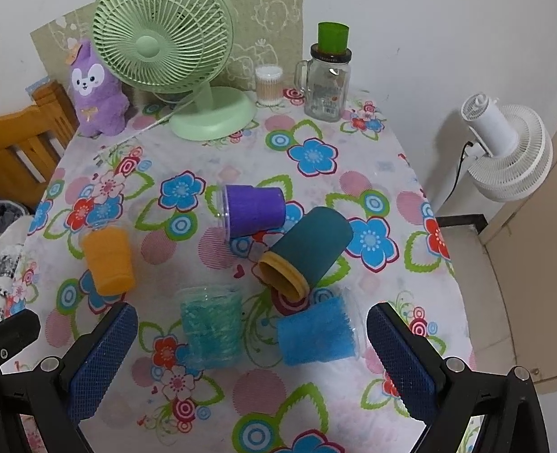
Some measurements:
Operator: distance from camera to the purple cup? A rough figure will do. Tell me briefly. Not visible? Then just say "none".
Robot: 33 cm.
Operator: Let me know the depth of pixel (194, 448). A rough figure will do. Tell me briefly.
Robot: Depth: 22 cm.
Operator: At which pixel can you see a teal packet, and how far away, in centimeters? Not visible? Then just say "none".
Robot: none
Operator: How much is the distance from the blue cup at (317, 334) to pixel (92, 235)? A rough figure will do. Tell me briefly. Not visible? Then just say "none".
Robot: Best guess: 29 cm.
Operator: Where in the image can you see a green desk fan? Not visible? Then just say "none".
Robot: (164, 35)
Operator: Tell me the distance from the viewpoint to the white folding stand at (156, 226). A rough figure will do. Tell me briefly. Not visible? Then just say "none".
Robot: none
